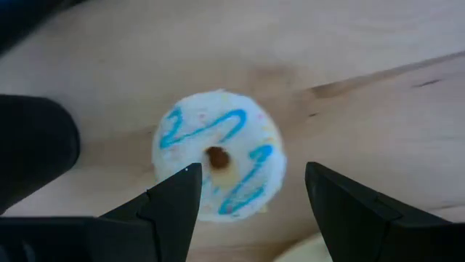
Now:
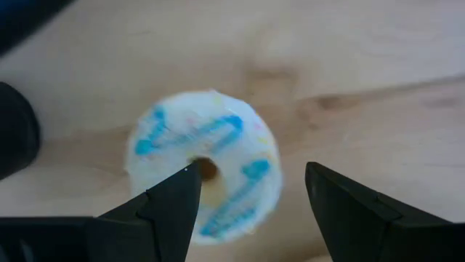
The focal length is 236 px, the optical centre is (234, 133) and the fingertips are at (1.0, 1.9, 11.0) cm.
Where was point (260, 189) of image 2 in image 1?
[267, 170]
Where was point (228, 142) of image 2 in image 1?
[236, 132]
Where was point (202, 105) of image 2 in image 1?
[211, 102]
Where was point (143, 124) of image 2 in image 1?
[164, 123]
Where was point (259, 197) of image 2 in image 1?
[266, 177]
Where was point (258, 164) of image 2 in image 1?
[263, 149]
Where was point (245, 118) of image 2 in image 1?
[249, 111]
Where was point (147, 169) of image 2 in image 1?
[170, 160]
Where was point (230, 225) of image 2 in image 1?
[243, 203]
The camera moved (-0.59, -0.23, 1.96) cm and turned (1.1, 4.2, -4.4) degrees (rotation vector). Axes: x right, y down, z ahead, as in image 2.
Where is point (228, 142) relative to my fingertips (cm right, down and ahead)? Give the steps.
In image 1: (236, 132)
Lens distortion: small
Corrected for the turn = (236, 132) rotated by (-1.1, -4.2, 4.4) degrees = (219, 136)
Disparity in x = 219 - 228 = -9 px, too small to triangulate
Estimated depth ≈ 10.9 cm
Right of the camera = (x - centre x) × depth / focal length = (228 - 234) × 10.9 / 236 = -0.3 cm
Down from the camera = (y - centre y) × depth / focal length = (142 - 133) × 10.9 / 236 = 0.4 cm
From the fingertips = (right, down, depth) - fingertips = (-0.3, 0.4, 10.9) - (1.0, 1.9, 11.0) = (-1.3, -1.5, -0.1) cm
Would closing now pinch that exact spot? maybe
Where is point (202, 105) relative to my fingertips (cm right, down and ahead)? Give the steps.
In image 1: (211, 102)
Lens distortion: small
Corrected for the turn = (211, 102) rotated by (-1.1, -4.2, 4.4) degrees = (196, 104)
Disparity in x = 196 - 202 = -6 px, too small to triangulate
Estimated depth ≈ 10.9 cm
Right of the camera = (x - centre x) × depth / focal length = (202 - 234) × 10.9 / 236 = -1.5 cm
Down from the camera = (y - centre y) × depth / focal length = (105 - 133) × 10.9 / 236 = -1.3 cm
From the fingertips = (right, down, depth) - fingertips = (-1.5, -1.3, 10.9) - (1.0, 1.9, 11.0) = (-2.5, -3.2, -0.1) cm
Would closing now pinch that exact spot? no
